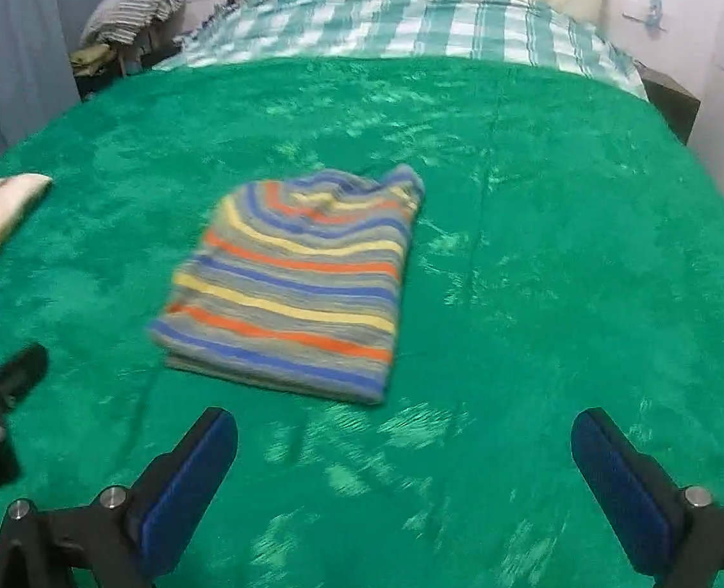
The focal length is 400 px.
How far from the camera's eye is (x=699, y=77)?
3.739ft

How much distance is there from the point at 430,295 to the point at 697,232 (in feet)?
1.223

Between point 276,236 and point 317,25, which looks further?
point 317,25

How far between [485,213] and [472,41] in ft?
3.028

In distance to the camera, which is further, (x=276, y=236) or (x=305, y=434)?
(x=276, y=236)

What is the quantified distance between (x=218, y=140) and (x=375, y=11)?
979 mm

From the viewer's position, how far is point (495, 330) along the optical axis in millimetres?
299

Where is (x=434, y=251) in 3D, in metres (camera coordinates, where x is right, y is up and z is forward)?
(0.067, 0.040, 0.362)

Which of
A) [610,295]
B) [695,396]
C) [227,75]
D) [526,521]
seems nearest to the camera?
[526,521]

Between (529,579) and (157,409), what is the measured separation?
0.939ft

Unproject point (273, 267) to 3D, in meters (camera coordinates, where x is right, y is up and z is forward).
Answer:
(-0.078, 0.023, 0.341)

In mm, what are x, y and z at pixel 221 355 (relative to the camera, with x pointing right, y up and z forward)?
(-107, -46, 282)

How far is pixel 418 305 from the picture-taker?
1.051 feet

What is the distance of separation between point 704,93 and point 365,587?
2214mm

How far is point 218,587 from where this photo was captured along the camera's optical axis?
18.4cm

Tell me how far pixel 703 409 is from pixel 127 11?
2.506 m

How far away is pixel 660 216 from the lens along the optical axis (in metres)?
0.383

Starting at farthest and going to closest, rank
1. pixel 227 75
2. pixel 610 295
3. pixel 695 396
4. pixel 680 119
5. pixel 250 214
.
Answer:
1. pixel 680 119
2. pixel 227 75
3. pixel 250 214
4. pixel 610 295
5. pixel 695 396

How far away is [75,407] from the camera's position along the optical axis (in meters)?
0.266

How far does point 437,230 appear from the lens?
0.381 m

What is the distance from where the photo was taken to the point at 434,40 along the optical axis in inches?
40.03

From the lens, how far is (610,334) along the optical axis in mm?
284
